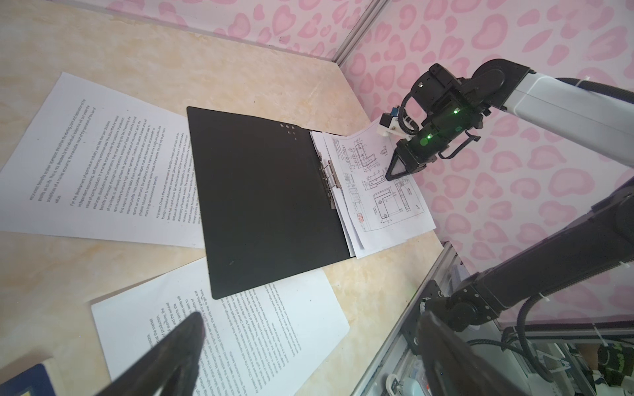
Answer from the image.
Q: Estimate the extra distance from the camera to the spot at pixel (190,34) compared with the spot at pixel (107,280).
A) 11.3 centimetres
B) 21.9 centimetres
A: B)
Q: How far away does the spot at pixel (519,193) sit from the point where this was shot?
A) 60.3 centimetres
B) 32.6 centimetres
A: A)
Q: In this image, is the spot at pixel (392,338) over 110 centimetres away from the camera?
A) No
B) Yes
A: A)
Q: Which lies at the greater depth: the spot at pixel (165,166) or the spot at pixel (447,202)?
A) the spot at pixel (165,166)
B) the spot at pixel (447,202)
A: B)
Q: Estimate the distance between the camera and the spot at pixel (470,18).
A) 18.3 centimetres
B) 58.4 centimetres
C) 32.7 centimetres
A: B)
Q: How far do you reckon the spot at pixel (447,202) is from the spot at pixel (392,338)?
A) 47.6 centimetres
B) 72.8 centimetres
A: A)
